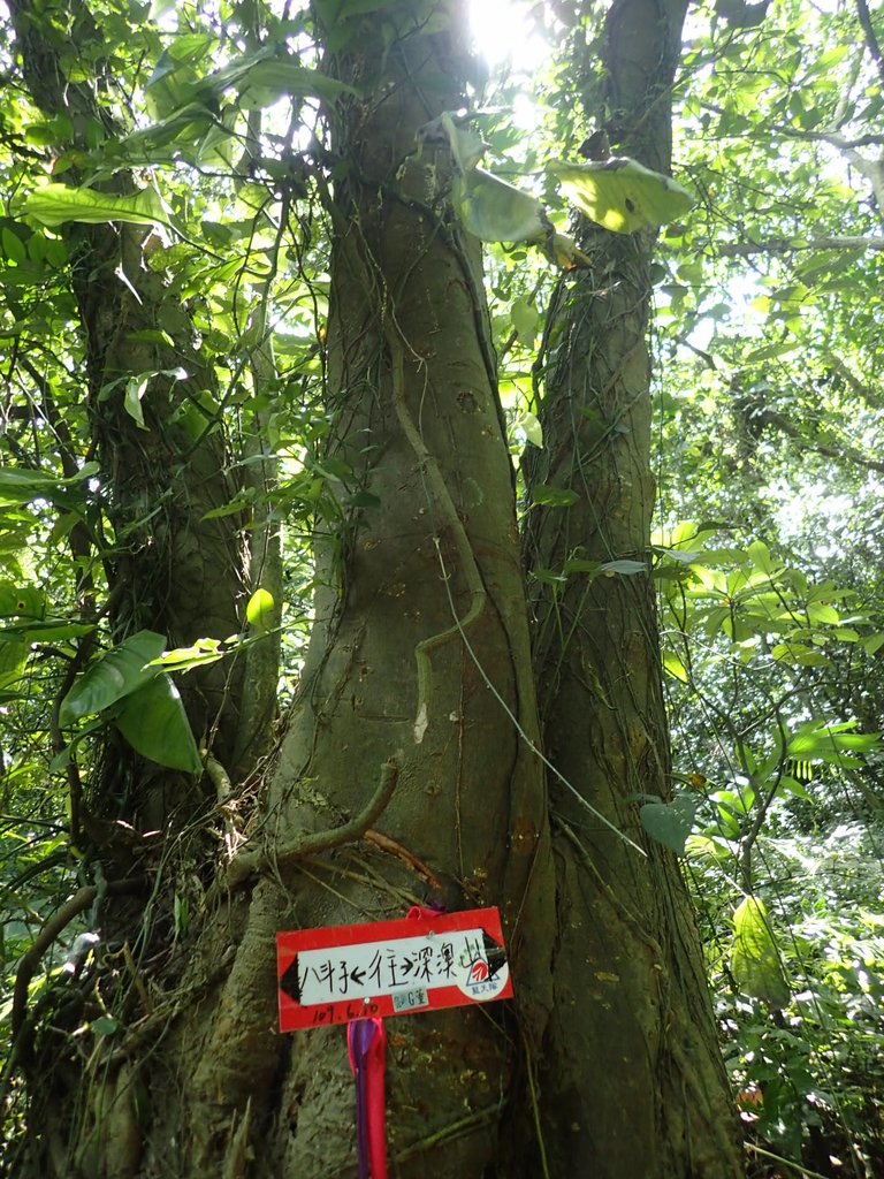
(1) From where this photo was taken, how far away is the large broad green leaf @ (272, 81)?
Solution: Its depth is about 1187 mm.
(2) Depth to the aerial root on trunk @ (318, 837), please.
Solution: 1137 mm, roughly.
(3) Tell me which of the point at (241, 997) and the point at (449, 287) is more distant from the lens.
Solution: The point at (449, 287), it's more distant.
